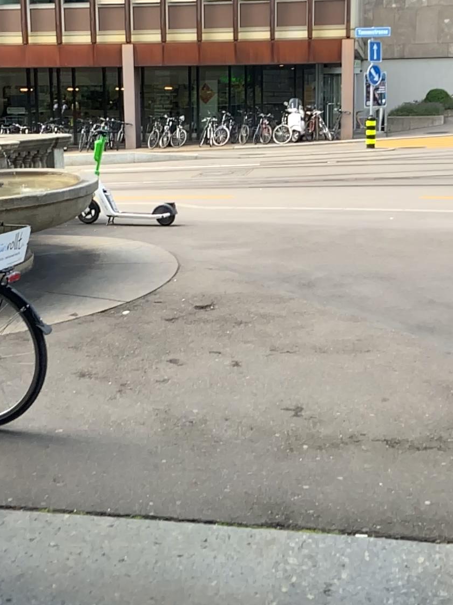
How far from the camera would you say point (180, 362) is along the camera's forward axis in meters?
4.80

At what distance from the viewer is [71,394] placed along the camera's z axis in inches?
170

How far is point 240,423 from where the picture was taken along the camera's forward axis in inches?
155

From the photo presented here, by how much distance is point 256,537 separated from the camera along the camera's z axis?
2976mm

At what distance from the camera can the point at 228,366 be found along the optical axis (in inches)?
186

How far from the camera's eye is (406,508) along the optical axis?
315 centimetres

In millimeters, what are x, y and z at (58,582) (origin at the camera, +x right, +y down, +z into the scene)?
(-510, 841, 2714)

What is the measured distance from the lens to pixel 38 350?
398cm

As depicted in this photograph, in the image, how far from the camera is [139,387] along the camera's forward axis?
14.5 feet

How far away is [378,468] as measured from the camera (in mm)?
3469

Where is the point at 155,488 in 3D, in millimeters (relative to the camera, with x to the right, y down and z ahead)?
(-267, 696, 3333)
